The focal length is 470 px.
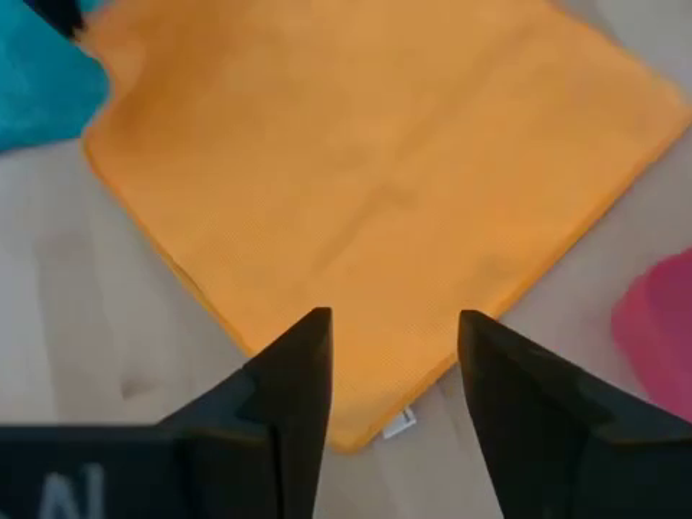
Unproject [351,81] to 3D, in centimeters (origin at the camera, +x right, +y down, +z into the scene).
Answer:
(0.4, -12.0, 31.5)

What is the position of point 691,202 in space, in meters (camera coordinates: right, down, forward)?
(0.194, -0.032, 0.257)

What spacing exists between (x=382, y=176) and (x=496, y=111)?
8.2 cm

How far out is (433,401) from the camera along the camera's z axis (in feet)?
0.851

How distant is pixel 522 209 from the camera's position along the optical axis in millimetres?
274

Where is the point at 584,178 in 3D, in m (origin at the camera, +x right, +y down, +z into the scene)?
(0.140, -0.048, 0.271)

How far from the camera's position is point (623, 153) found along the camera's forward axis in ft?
0.884

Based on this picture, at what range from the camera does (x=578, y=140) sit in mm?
277

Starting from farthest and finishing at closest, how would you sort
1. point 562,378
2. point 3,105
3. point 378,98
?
point 3,105 > point 378,98 > point 562,378

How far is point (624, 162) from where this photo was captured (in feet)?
0.880

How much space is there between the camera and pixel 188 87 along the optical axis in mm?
342

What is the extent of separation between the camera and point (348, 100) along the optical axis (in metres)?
0.313

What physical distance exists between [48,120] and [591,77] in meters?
0.383

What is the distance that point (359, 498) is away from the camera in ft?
0.837

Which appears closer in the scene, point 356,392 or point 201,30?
point 356,392

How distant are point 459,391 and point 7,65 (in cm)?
42.3

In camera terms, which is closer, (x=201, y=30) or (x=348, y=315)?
(x=348, y=315)

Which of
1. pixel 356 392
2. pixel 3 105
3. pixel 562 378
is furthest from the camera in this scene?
pixel 3 105

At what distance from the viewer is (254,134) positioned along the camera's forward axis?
32.1 centimetres

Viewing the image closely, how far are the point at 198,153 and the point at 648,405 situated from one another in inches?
12.40

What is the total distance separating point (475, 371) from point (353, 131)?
233mm

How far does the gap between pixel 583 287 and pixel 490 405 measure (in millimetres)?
194

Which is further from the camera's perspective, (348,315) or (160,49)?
(160,49)
